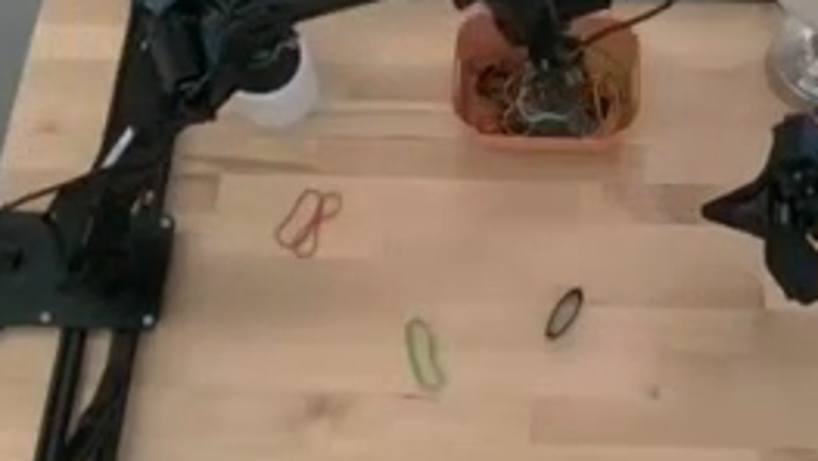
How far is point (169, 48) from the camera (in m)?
0.755
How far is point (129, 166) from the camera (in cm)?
83.8
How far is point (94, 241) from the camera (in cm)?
90.2
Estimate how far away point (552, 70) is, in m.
0.915
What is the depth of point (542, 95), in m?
0.911
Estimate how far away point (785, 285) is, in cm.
80.9
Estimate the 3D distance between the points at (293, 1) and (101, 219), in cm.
32.0
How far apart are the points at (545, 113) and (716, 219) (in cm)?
18.3
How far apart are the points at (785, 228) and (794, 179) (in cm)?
4.3
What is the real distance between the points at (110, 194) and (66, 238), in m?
0.093
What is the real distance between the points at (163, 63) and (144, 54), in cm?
2.6
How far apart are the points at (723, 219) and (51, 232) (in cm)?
64.8
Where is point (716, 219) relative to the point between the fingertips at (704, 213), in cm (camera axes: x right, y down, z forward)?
1.0, 0.5, -0.9
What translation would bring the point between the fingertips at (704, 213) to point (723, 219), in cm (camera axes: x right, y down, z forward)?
1.4, 0.5, -1.4
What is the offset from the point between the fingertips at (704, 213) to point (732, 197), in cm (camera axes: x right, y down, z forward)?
2.2, -1.5, -1.7
